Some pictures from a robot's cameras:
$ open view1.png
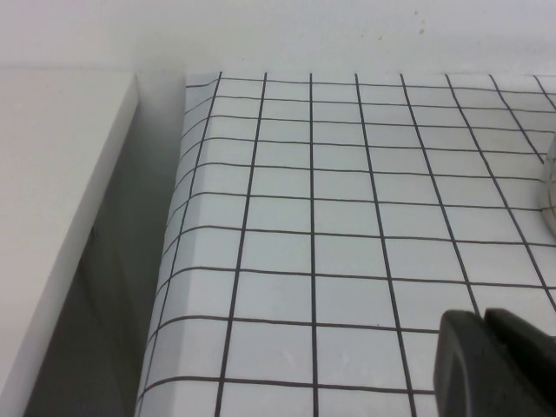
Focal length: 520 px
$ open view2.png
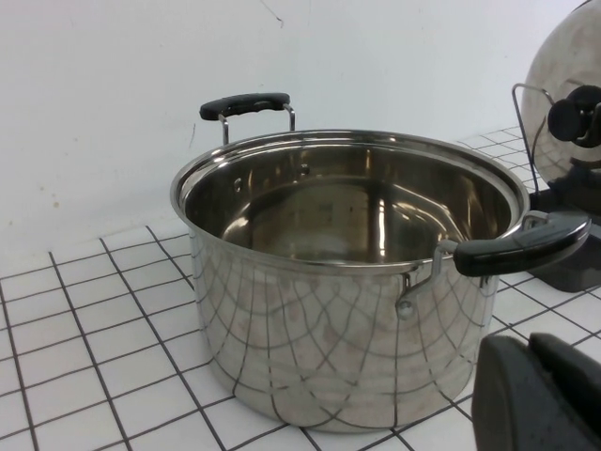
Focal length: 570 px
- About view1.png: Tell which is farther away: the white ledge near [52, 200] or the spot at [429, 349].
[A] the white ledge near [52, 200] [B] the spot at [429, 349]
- [A]
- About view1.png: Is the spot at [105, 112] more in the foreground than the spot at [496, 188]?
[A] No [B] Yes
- [A]
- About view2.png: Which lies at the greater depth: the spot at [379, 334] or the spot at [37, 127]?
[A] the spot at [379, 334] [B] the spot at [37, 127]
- [B]
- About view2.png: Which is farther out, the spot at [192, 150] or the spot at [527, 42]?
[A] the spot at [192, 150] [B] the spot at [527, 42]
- [B]
